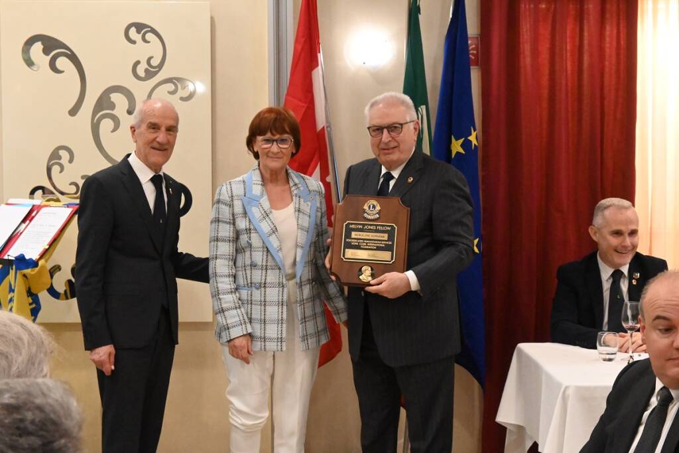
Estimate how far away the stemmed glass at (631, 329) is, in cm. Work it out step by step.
Opposite edges: (629, 301), (630, 362)
Actual span ≈ 23.4 cm
Apparent span = √((630 - 629)² + (362 - 301)²) = 61 px
Focal length ≈ 690 px
Depth = focal length · actual span / apparent span = 690 · 23.4 / 61 = 264.7 cm
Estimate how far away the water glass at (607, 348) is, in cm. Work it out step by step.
Opposite edges: (607, 331), (607, 361)
Actual span ≈ 12.3 cm
Apparent span = 361 - 331 = 30 px
Depth = focal length · actual span / apparent span = 690 · 12.3 / 30 = 282.9 cm
